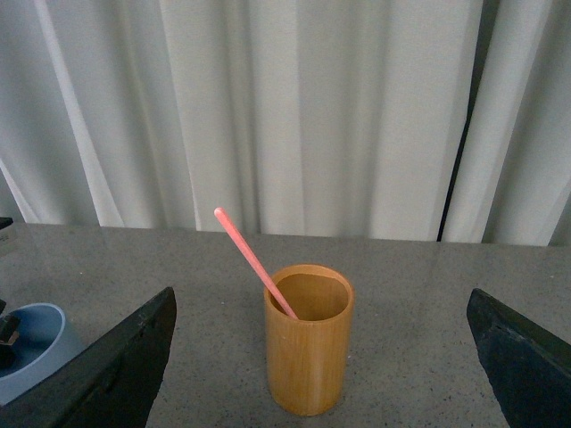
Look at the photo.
Guess how far the orange-brown holder near [309, 344] is from the lens. (Unit: m) Answer in a sentence.
Answer: The orange-brown holder near [309, 344] is at a depth of 0.300 metres.
Checking: how far is the surface at [172, 279] from my camera right now, in m? Answer in a sentence.
Answer: Measured from the camera, the surface at [172, 279] is 0.546 metres away.
Tell me how far into the scene the surface at [318, 102] sits, measured from the camera. (Unit: m) Answer in a sentence.
Answer: The estimated depth of the surface at [318, 102] from the camera is 0.517 metres.
If you measured from the camera, would the surface at [318, 339] or the surface at [200, 168] be closer? Answer in a sentence.
Answer: Out of the surface at [318, 339] and the surface at [200, 168], closest to the camera is the surface at [318, 339].
how far between the orange-brown holder near [309, 344] and the surface at [200, 168]
(Unit: m) Answer in a sentence.
Answer: The surface at [200, 168] lies at a distance from the orange-brown holder near [309, 344] of about 0.384 metres.
Depth estimate for the surface at [186, 163], please. (Unit: m) Use a full sentence.
Answer: The distance between the camera and the surface at [186, 163] comes out to 0.599 metres.
Where along the depth axis is the surface at [302, 117], counting from the camera, in m? Tell me briefly.
Answer: The surface at [302, 117] is at a depth of 0.524 metres.
Between the surface at [186, 163] and the surface at [318, 102], how far is it, in m? Answer in a sentence.
Answer: The distance separating the surface at [318, 102] and the surface at [186, 163] is roughly 0.243 metres.
